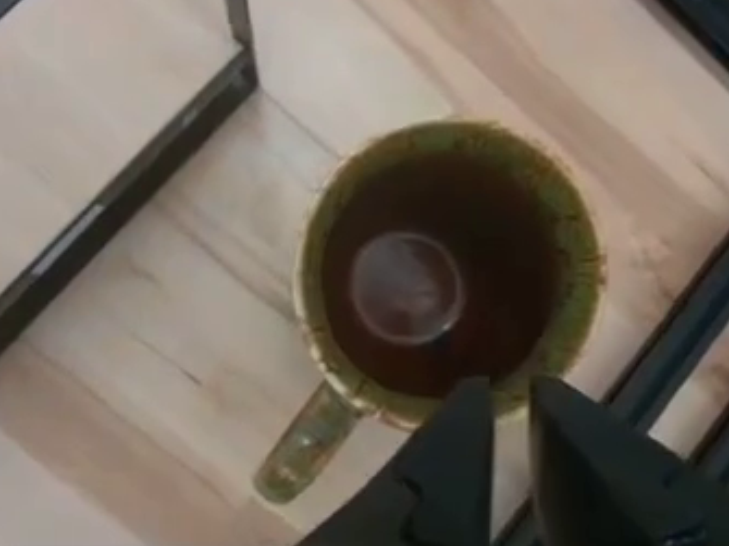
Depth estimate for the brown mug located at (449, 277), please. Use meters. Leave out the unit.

0.321

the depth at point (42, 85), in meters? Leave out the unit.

0.276

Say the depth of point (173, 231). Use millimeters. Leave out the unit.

323

